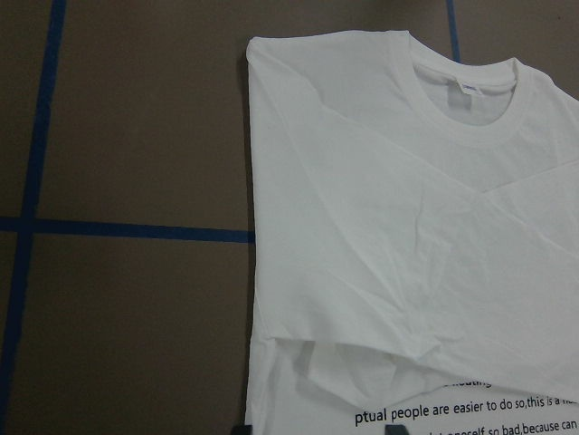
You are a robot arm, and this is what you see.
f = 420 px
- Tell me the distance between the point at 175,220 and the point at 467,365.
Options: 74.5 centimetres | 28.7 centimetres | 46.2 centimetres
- 28.7 centimetres
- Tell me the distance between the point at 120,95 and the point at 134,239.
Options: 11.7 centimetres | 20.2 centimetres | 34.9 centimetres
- 11.7 centimetres
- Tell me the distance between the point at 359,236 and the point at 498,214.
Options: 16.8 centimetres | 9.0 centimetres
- 16.8 centimetres
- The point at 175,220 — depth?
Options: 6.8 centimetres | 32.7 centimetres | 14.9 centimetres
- 32.7 centimetres
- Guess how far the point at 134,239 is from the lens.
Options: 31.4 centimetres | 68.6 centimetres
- 31.4 centimetres
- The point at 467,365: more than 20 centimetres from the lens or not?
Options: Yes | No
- Yes
